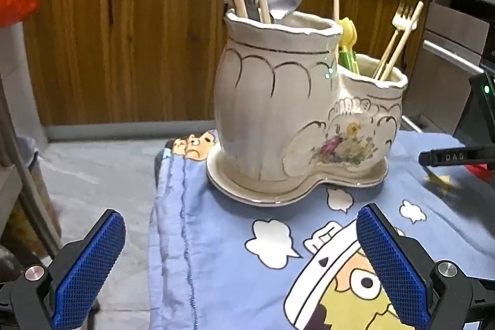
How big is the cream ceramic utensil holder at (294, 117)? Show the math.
Physical size ≈ 13.9 cm
Opposite edges: (297, 187), (320, 17)
Size in pixels = √((320 - 297)² + (187 - 17)²) = 172 px
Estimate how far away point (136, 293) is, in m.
0.632
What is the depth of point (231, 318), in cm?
15.2
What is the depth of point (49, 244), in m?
0.392
